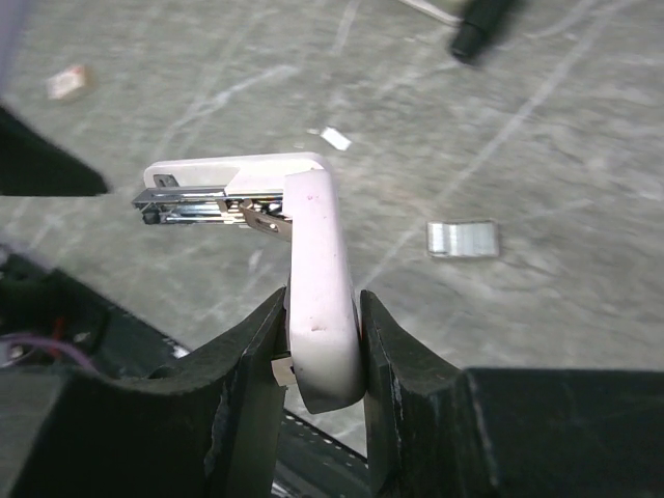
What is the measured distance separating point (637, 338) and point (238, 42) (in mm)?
461

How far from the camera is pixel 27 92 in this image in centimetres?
56.9

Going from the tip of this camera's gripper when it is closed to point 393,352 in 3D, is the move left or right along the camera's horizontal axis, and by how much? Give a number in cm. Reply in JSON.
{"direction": "right", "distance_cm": 1.7}

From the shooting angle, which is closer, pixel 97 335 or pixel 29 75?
pixel 97 335

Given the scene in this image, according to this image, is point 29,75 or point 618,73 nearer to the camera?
point 618,73

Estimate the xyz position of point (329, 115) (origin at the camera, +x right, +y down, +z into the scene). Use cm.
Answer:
(-1.0, -12.6, 39.4)

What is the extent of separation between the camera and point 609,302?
297 mm

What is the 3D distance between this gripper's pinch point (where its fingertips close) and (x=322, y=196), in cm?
3.7

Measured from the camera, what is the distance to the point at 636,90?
0.995ft

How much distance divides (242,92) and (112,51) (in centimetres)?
21.9

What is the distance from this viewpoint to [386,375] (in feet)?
0.246

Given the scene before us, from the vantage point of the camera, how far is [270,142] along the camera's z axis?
1.362 feet

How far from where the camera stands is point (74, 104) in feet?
1.743

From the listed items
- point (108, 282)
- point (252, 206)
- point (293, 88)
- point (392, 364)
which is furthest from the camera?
point (108, 282)

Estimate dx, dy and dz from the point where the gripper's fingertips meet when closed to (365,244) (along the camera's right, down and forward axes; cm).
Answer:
(2.9, -2.1, 21.9)

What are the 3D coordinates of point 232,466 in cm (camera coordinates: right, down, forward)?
(-1.8, 3.8, 7.0)

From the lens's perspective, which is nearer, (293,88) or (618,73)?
(618,73)

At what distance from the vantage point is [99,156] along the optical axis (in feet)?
1.656

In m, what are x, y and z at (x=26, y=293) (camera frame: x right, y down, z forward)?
(-0.358, 0.053, 0.462)

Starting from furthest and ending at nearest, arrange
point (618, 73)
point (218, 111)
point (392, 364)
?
point (218, 111) > point (618, 73) > point (392, 364)

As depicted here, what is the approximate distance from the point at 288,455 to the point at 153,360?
0.184 metres

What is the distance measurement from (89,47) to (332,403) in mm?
613

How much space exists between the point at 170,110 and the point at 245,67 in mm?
105

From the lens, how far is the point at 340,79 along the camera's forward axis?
39.3 centimetres

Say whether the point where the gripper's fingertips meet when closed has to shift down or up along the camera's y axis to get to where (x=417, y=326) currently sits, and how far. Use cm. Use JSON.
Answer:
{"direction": "down", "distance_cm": 4.9}

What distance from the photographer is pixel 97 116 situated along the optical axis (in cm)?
51.3

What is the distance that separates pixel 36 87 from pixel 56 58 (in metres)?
0.051
